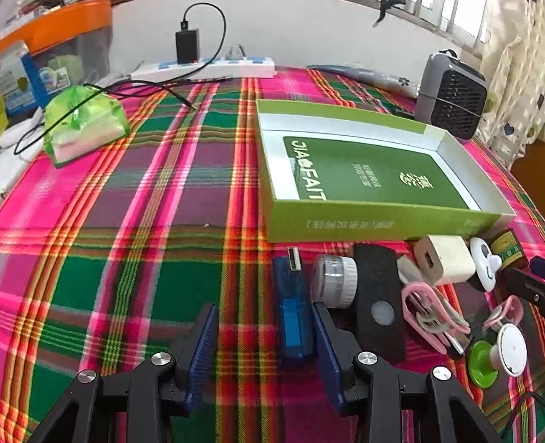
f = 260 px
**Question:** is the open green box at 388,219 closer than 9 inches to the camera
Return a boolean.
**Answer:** True

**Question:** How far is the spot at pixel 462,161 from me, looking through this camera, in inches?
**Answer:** 9.3 inches

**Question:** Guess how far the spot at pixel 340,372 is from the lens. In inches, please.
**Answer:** 2.7 inches

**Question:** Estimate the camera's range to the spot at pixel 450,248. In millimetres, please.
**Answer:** 143 millimetres

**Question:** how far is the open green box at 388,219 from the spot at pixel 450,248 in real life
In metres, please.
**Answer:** 0.052 metres

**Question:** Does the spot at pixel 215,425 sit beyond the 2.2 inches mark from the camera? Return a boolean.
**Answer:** True

